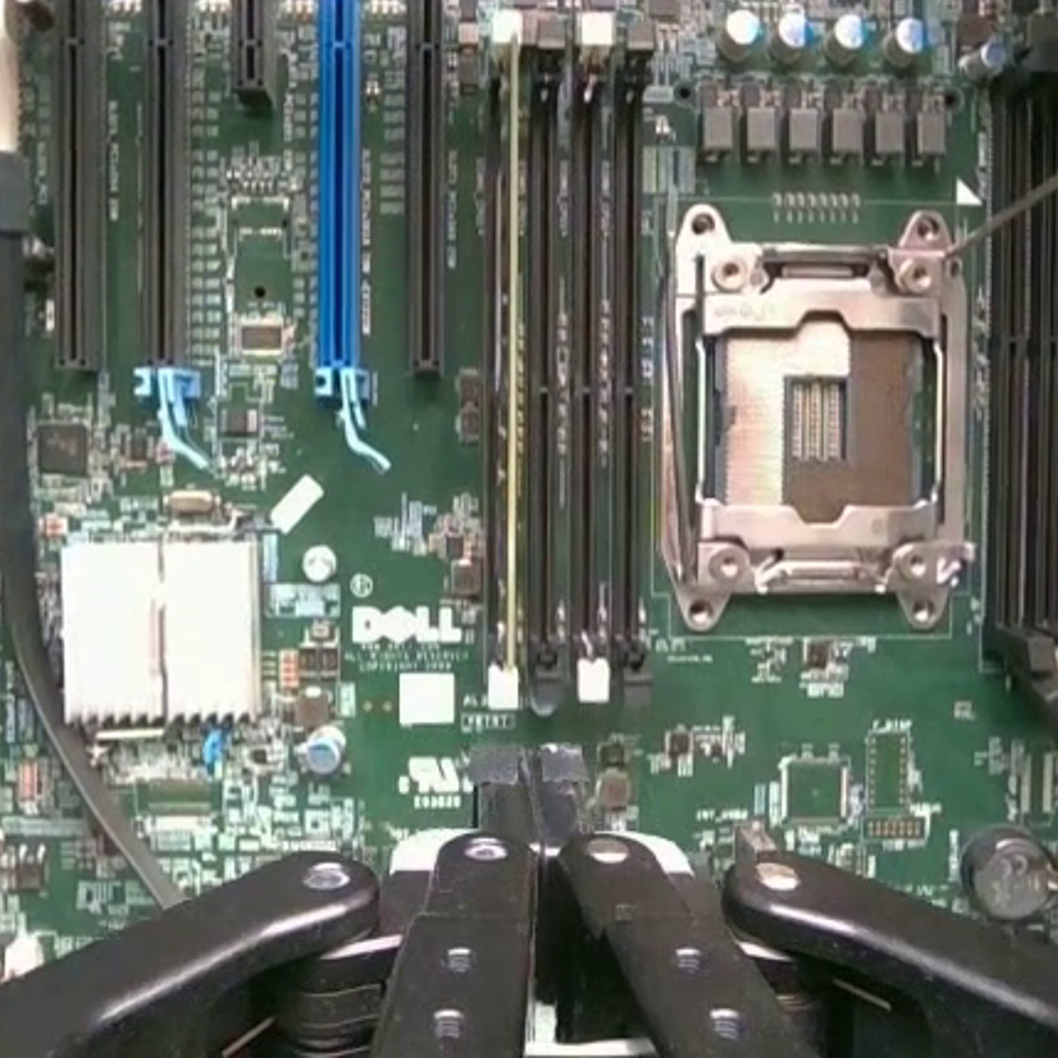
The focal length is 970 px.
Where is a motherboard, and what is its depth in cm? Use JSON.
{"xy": [524, 373], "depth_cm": 23.3}
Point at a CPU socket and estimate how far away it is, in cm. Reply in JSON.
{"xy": [815, 356], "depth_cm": 23.5}
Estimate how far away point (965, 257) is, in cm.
23.8
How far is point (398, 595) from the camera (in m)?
0.236
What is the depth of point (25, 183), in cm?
21.6
